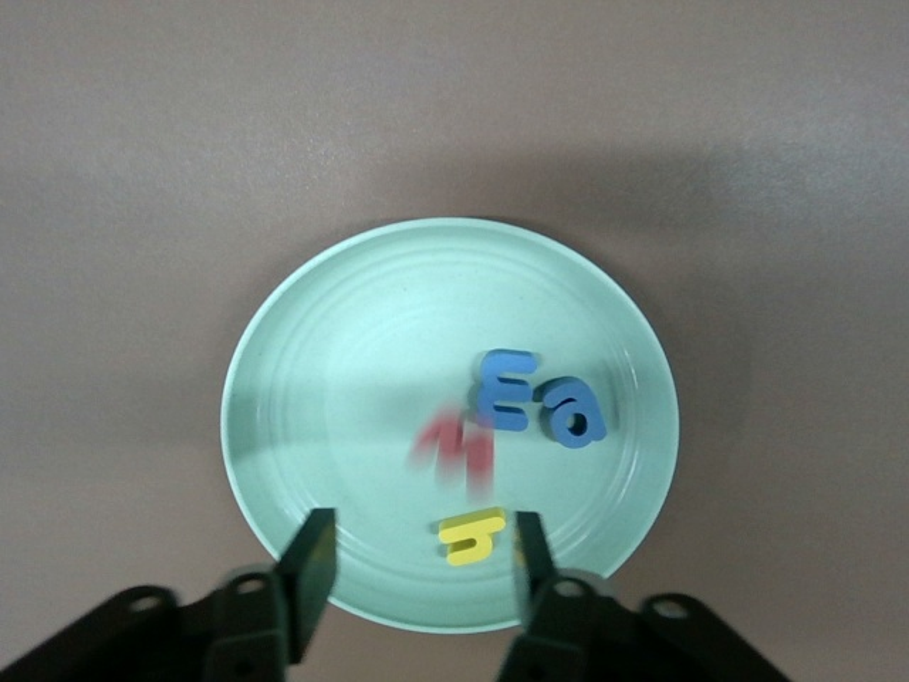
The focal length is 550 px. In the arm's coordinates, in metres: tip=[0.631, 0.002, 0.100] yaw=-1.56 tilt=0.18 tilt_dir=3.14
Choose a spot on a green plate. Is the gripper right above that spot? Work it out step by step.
Green plate: pixel (374, 337)
Where the gripper would land: (437, 422)
Error right in the image ≈ -0.027 m
Error up in the image ≈ 0.042 m
Image right, in the arm's axes = (cos(yaw), sin(yaw)) = (cos(-1.56), sin(-1.56)) = (0.011, -1.000)
Image up, in the arm's axes = (-sin(yaw), cos(yaw)) = (1.000, 0.011)
Move = error right × image right + error up × image up = -0.027 × (0.011, -1.000) + 0.042 × (1.000, 0.011) = (0.042, 0.027) m
Target = tip + move = (0.631, 0.002) + (0.042, 0.027) = (0.673, 0.029) m
Length of the move = √(0.042² + 0.027²) = 0.050 m
Lined up (within 0.02 m)? 0.050 ≥ 0.02, so no
